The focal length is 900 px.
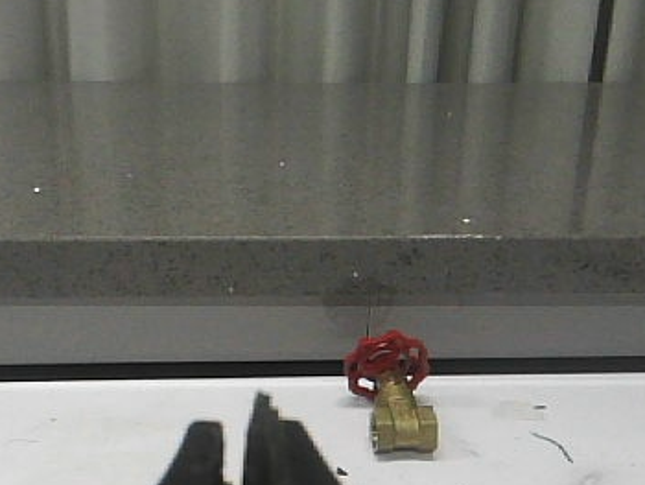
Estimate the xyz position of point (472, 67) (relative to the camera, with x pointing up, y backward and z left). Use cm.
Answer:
(22.6, -120.4, -19.3)

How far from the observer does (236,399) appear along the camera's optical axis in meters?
0.552

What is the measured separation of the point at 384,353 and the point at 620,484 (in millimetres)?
142

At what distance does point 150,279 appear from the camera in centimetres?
55.6

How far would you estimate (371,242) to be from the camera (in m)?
0.563

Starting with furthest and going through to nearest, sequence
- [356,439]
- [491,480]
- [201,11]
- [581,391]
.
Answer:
[201,11] > [581,391] > [356,439] > [491,480]

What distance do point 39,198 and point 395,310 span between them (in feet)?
0.853

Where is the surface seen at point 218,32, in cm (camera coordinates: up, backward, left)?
(26.5, -114.6, 13.2)

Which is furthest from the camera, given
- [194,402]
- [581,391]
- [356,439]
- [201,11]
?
[201,11]

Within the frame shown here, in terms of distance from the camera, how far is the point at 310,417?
534 millimetres

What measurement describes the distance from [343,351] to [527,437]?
0.430ft

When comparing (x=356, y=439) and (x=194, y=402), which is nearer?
(x=356, y=439)

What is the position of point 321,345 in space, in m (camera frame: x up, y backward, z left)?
(-0.068, -0.590, 0.001)

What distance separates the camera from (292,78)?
1196mm

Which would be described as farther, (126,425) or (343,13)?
(343,13)

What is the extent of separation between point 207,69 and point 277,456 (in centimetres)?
110.3

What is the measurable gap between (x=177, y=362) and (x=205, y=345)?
0.023m

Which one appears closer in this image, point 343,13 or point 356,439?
point 356,439

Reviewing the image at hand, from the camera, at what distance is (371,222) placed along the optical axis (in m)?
0.590

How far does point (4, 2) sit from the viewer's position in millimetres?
1092

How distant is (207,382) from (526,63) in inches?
31.91

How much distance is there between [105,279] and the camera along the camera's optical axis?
553 millimetres

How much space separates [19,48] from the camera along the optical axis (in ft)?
3.677
